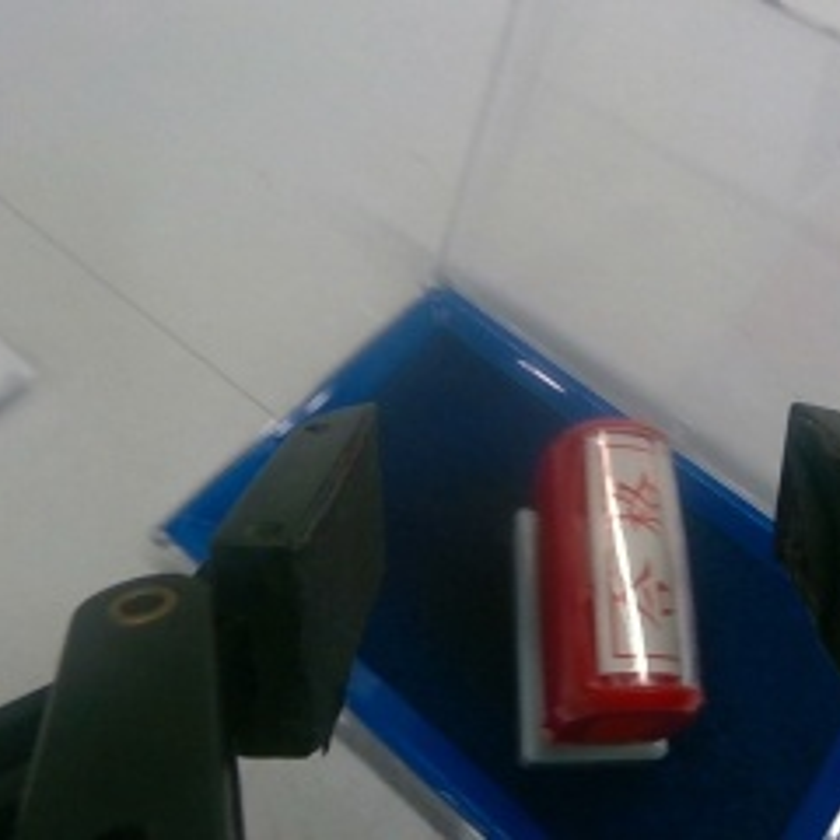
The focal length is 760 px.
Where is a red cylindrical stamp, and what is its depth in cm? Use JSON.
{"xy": [624, 694], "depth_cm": 11.8}
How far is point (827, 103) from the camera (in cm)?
24.6
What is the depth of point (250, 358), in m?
0.188
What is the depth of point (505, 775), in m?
0.133
